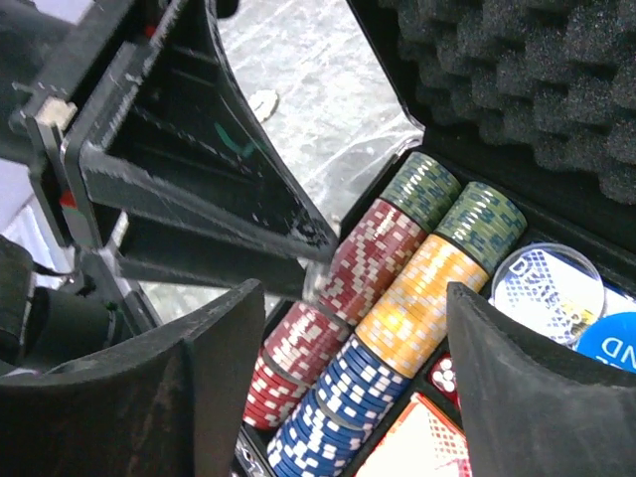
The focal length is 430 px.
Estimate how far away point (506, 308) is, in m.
0.212
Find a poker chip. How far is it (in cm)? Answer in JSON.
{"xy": [379, 247], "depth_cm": 24.1}
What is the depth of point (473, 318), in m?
0.107
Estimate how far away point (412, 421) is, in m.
0.213
